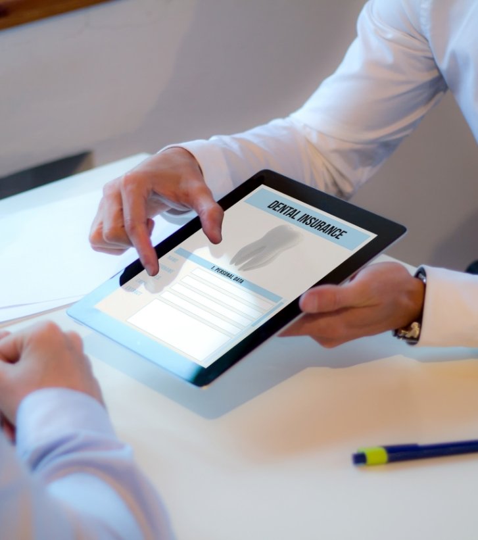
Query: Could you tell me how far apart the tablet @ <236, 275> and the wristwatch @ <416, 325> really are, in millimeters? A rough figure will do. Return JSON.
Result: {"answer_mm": 165}
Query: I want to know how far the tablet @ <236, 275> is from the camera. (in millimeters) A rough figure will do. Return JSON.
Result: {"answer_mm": 895}
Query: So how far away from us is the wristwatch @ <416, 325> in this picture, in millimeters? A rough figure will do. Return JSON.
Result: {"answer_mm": 922}
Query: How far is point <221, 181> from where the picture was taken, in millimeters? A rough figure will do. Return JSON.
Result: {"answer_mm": 1077}
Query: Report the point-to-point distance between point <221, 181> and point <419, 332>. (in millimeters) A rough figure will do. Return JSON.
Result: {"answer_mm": 277}
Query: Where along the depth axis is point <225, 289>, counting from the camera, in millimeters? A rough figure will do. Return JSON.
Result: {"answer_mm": 886}
